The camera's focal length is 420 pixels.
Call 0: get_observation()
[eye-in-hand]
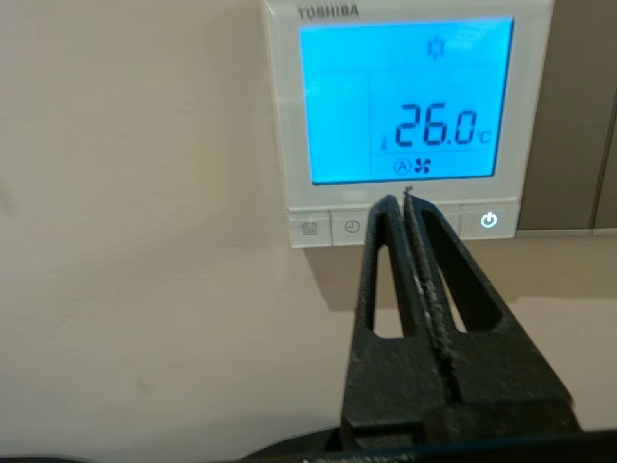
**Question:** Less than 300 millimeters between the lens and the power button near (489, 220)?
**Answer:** Yep.

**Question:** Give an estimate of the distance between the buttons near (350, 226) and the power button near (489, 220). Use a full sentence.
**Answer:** The distance from the buttons near (350, 226) to the power button near (489, 220) is 52 millimeters.

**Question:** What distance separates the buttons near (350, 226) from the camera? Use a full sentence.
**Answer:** The range from the camera to the buttons near (350, 226) is 152 millimeters.

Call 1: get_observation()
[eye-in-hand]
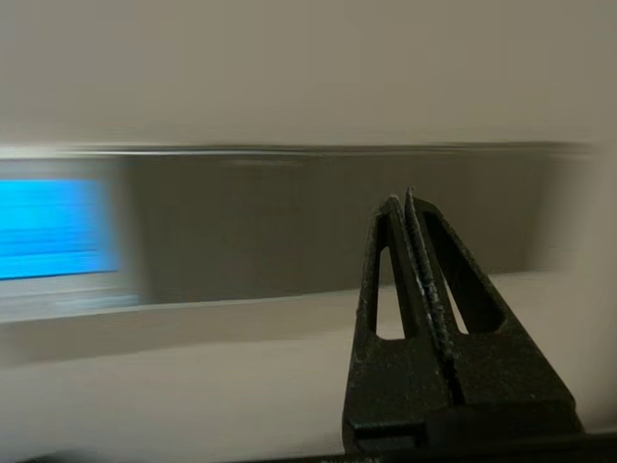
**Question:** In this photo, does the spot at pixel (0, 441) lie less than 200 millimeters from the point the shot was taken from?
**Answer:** Nope.

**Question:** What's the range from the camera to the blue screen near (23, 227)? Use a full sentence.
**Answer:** Looking through the camera, the blue screen near (23, 227) is about 205 millimeters away.

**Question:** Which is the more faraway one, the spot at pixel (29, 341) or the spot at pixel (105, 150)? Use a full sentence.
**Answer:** Of the two, the spot at pixel (29, 341) and the spot at pixel (105, 150), the farther is the spot at pixel (29, 341).

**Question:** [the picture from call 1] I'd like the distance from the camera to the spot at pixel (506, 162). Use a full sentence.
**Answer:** The z-distance from the camera to the spot at pixel (506, 162) is 229 millimeters.

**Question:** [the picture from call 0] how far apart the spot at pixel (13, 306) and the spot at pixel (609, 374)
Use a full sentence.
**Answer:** The distance separating the spot at pixel (13, 306) and the spot at pixel (609, 374) is roughly 295 millimeters.

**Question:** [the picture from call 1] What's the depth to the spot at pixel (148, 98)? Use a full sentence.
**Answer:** The spot at pixel (148, 98) lies at roughly 196 millimeters from the camera.

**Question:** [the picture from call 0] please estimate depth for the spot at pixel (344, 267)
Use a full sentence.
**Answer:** The camera is separated from the spot at pixel (344, 267) by 181 millimeters.

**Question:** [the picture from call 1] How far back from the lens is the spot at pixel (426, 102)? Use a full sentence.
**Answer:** The distance from the camera to the spot at pixel (426, 102) comes out to 212 millimeters.

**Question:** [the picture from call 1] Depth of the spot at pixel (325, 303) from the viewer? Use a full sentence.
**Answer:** From where the picture was taken, the spot at pixel (325, 303) is about 268 millimeters away.

